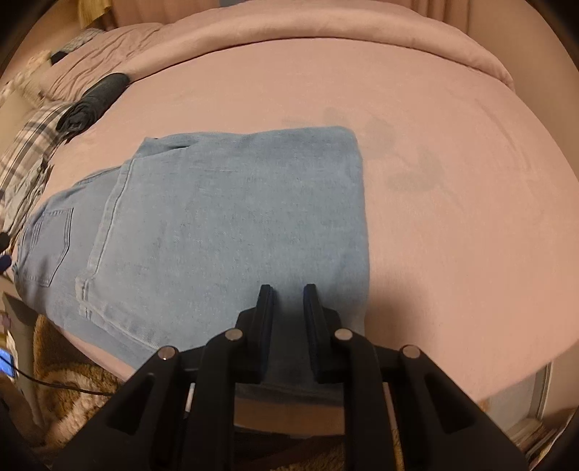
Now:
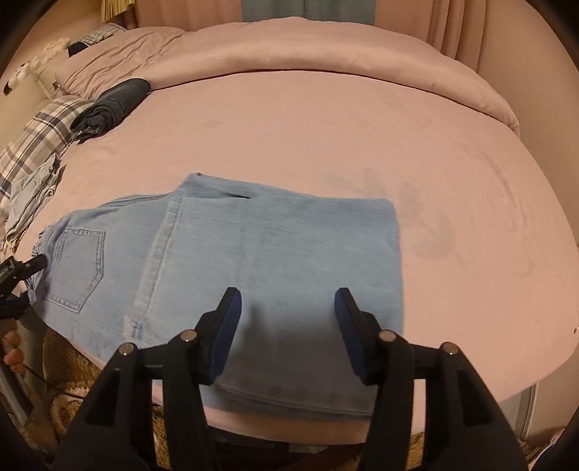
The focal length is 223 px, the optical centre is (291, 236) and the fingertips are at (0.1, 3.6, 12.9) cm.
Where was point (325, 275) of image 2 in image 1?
[265, 215]
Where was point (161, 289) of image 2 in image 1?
[109, 249]
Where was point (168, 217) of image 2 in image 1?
[120, 180]
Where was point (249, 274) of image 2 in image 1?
[183, 220]
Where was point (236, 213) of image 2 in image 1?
[178, 162]
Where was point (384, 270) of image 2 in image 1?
[340, 205]
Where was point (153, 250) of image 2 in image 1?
[105, 212]
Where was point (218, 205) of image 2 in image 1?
[162, 158]
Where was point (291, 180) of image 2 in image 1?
[245, 128]
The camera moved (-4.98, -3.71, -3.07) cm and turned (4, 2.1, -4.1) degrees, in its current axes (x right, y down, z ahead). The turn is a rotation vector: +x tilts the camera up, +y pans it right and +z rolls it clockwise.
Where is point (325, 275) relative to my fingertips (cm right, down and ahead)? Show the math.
In image 1: (265, 215)
Lens distortion: small
With the camera's turn undone = (265, 215) rotated by (-4, -2.1, 4.1) degrees = (258, 228)
Shift in x = 258 - 325 = -67 px
Pixels from centre = 258 - 291 = -33 px
Depth = (focal length × move right - pixels from centre × move ahead) / shift = (223 × (-4.98) - (-33) × (-3.07)) / (-67) = (-1110.54 - 101.31) / (-67) = -1211.85 / (-67) = 18.1 cm
Right of the camera = (x - centre x) × depth / focal length = (325 - 291) × 18.1 / 223 = 2.8 cm
Down from the camera = (y - centre y) × depth / focal length = (275 - 236) × 18.1 / 223 = 3.2 cm
From the fingertips = (right, down, depth) - fingertips = (2.8, 3.2, 18.1) - (0.1, 3.6, 12.9) = (2.7, -0.4, 5.2) cm
Would the fingertips close on that exact spot? no
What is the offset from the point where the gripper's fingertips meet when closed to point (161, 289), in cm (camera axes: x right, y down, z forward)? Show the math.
In image 1: (109, 249)
Lens distortion: too large to triangulate
Depth ≈ 16.5 cm
Right of the camera ≈ -11.2 cm
Down from the camera ≈ 4.6 cm
From the fingertips = (right, down, depth) - fingertips = (-11.2, 4.6, 16.5) - (0.1, 3.6, 12.9) = (-11.3, 1.0, 3.6) cm
Would the fingertips close on that exact spot? no
